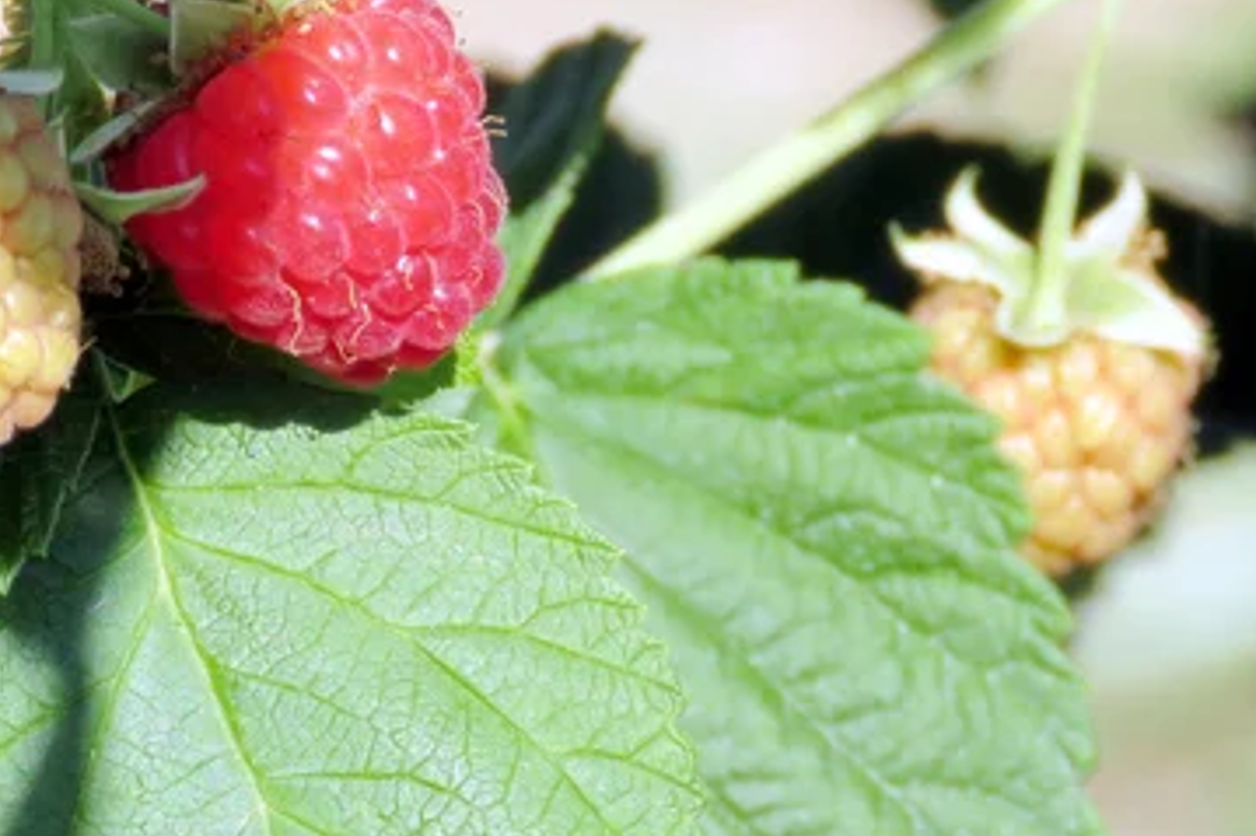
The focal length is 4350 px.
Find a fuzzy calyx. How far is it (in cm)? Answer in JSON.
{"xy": [1075, 292], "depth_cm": 23.3}
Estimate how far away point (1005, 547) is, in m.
0.215
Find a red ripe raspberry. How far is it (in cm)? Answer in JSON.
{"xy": [330, 176], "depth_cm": 18.7}
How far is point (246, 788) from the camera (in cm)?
19.3
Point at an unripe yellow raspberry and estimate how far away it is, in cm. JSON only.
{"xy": [1068, 365], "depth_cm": 23.1}
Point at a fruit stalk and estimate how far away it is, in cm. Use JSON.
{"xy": [1075, 148], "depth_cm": 22.4}
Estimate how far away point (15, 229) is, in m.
0.178
